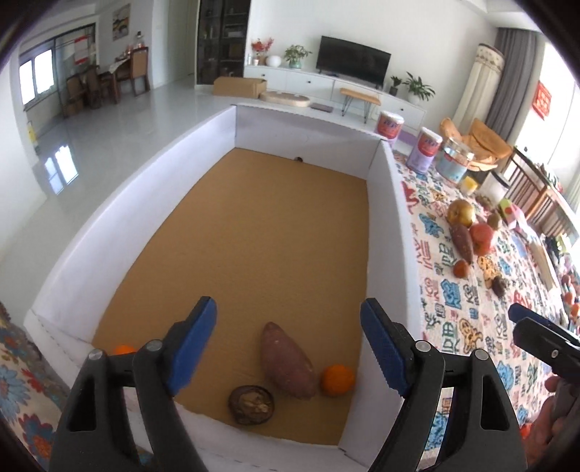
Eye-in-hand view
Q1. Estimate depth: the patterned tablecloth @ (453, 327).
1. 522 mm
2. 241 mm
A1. 2.

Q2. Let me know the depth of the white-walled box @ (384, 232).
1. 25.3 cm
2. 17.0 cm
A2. 1.

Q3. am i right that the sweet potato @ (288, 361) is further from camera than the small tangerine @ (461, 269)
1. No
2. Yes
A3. 1.

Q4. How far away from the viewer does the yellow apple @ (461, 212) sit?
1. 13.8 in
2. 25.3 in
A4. 1.

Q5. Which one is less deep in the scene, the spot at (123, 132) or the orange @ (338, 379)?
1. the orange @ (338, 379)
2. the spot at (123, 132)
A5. 1.

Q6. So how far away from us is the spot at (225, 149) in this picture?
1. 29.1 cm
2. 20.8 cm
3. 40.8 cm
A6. 3.

